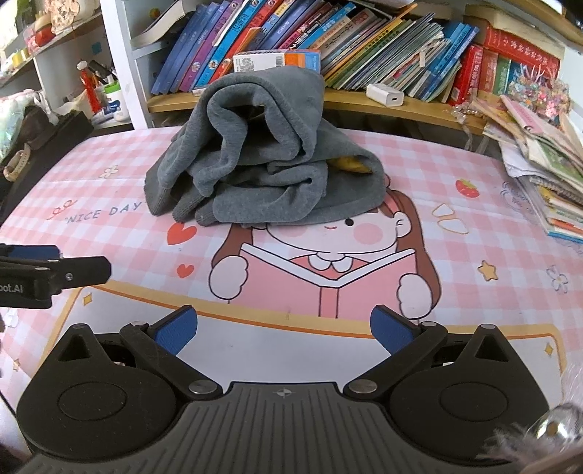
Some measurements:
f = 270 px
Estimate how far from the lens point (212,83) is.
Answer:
approx. 19.2cm
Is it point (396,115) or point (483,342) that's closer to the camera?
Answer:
point (483,342)
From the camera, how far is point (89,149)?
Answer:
approx. 46.1cm
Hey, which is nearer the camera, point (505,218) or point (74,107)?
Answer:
point (505,218)
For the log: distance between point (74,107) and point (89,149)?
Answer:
approx. 21.6cm
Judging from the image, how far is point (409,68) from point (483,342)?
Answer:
approx. 48.7cm
